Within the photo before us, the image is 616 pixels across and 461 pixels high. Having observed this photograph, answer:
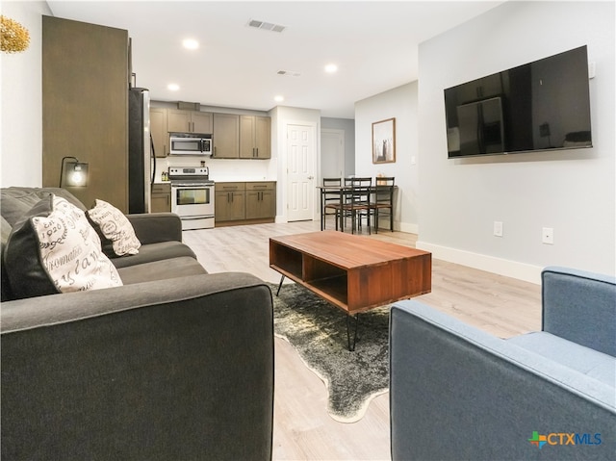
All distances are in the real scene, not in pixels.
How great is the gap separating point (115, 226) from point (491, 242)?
3147 mm

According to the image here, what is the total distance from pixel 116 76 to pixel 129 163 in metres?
0.77

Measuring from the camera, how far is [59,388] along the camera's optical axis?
684mm

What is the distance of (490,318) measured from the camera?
2.23m

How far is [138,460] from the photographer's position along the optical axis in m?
0.78

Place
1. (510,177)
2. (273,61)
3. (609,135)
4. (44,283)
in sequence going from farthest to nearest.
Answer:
(273,61)
(510,177)
(609,135)
(44,283)

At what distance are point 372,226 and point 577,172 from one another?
404 cm

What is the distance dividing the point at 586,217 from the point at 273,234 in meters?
4.14

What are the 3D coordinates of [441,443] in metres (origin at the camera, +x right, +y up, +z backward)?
(0.27, -0.43, -0.73)

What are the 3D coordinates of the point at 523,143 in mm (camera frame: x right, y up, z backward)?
(1773, 714, -2928)

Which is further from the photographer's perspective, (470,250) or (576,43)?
(470,250)

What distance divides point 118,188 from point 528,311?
3334 mm

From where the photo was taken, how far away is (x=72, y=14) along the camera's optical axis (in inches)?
132

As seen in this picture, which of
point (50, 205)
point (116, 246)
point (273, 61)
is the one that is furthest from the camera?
point (273, 61)

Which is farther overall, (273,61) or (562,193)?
(273,61)

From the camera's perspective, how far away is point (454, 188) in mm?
3719

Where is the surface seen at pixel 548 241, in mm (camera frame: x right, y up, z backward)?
(1959, -86, -2898)

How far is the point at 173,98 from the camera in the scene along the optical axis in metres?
6.52

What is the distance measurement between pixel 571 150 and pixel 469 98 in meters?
1.02

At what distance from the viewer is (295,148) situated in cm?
747

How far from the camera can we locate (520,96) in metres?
2.89

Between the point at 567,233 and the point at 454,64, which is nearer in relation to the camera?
the point at 567,233

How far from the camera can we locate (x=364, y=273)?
1768 millimetres
